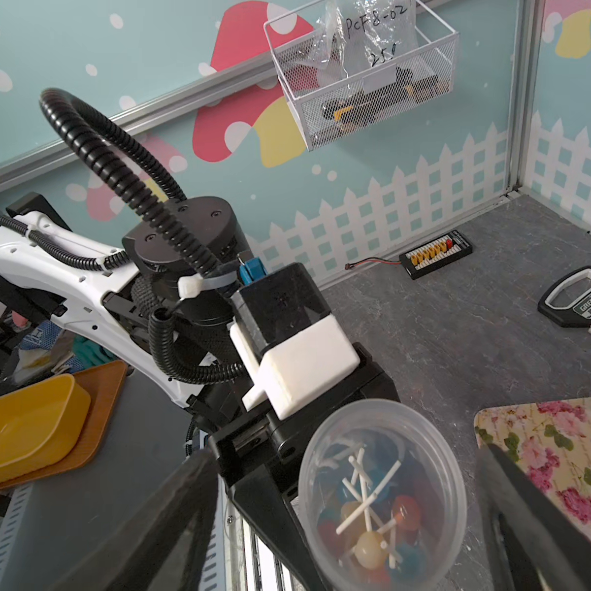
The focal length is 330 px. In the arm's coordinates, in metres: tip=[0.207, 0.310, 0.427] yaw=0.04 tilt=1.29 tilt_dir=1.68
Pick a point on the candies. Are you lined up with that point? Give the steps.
Candies: pixel (372, 518)
Spot straight below the gripper: (362, 505)
Gap right in the picture ≈ 0.003 m
Gap up in the picture ≈ -0.003 m
Picture right, in the arm's axes = (cos(yaw), sin(yaw)) = (cos(0.04), sin(0.04)) = (0.999, 0.040)
Picture up, in the arm's axes = (-sin(yaw), cos(yaw)) = (-0.040, 0.999)
Move = gap right × picture right + gap up × picture up = 0.003 × (0.999, 0.040) + (-0.003) × (-0.040, 0.999) = (0.003, -0.003) m
Goal = tip + move = (0.207, 0.310) + (0.003, -0.003) = (0.210, 0.307) m
Distance to move = √(0.003² + (-0.003)²) = 0.004 m
Lined up (within 0.02 m)? 0.004 < 0.02, so yes
